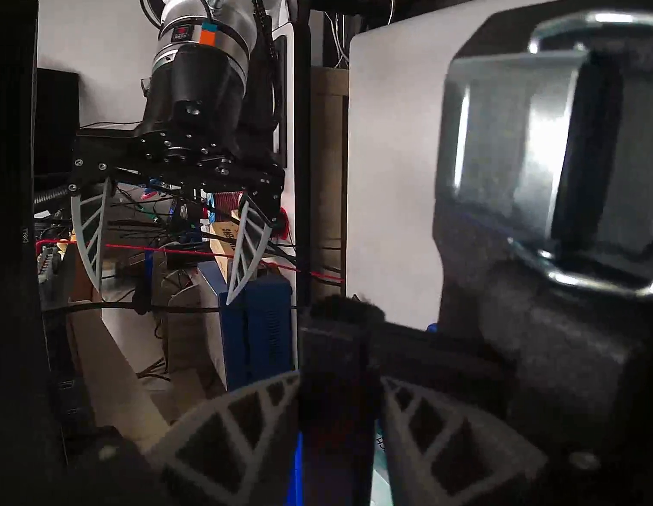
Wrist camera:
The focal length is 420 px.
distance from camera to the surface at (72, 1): 1.694 m
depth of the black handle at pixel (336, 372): 0.101 m
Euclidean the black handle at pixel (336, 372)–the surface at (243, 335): 0.728 m
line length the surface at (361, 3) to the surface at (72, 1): 1.273 m
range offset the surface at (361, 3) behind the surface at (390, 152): 1.103 m
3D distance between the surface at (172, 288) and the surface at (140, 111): 1.204 m
